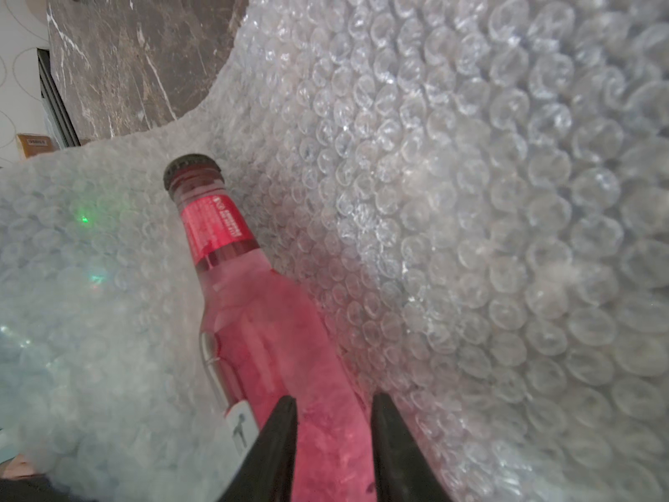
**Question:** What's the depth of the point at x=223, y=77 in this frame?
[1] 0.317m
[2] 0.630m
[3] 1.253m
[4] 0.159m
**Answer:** [4]

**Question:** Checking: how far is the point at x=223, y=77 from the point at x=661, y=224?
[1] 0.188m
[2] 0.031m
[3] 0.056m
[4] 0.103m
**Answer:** [1]

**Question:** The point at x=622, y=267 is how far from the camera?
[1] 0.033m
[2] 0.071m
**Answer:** [2]

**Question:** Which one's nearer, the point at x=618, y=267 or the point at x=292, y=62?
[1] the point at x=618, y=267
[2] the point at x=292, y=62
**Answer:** [1]

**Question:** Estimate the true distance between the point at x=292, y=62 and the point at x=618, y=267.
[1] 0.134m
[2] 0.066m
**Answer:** [1]

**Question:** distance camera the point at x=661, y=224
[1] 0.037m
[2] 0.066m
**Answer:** [2]

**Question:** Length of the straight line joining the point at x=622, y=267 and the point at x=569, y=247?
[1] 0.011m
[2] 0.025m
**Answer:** [1]

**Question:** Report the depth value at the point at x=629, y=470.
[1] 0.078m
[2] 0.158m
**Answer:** [1]

